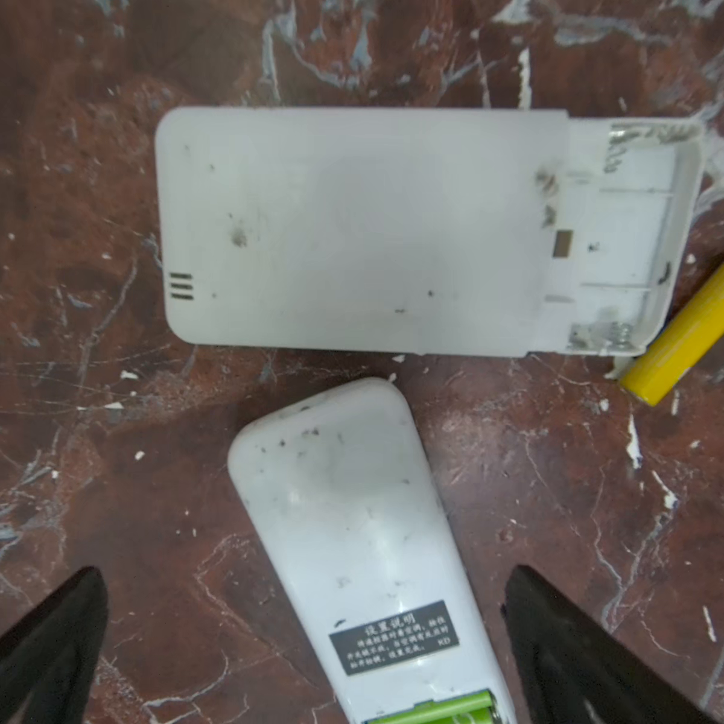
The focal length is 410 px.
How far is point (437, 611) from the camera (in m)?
0.122
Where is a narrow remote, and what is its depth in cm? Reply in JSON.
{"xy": [359, 533], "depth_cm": 11.8}
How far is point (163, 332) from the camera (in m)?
0.123
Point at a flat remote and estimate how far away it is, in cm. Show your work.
Location: (353, 231)
Endpoints: (160, 231), (687, 234)
Apparent size = √((687 - 160)² + (234 - 231)²) = 527 px
Actual size ≈ 13.0 cm
Depth = focal length · actual size / apparent size = 410 · 13.0 / 527 = 10.1 cm
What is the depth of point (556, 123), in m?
0.090
